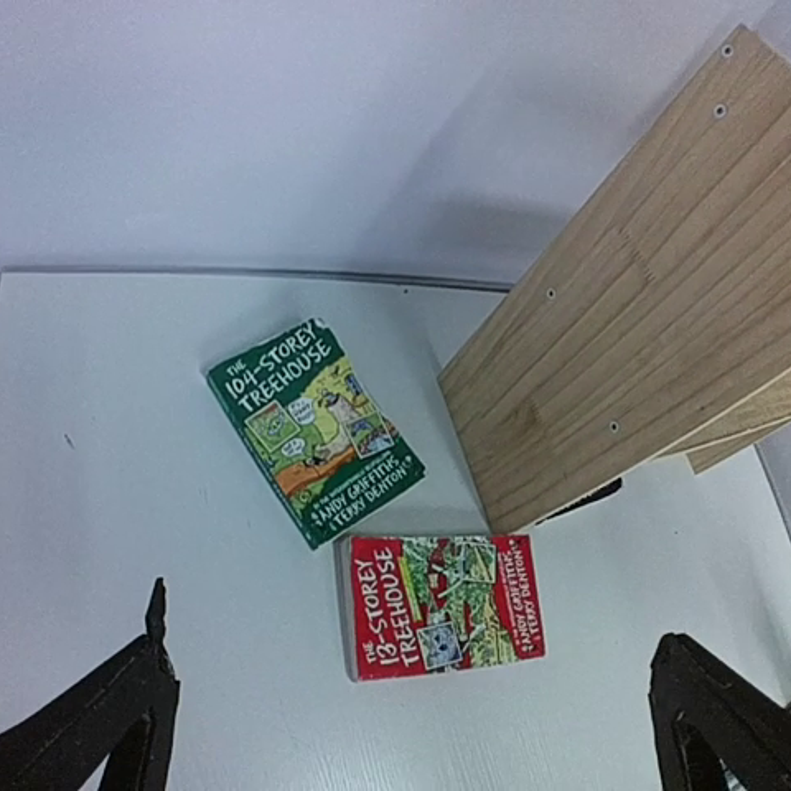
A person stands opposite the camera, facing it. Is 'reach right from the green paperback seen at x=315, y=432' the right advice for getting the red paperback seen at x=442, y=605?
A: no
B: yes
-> A
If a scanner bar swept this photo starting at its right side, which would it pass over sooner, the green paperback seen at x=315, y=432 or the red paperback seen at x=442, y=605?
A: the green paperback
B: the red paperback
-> B
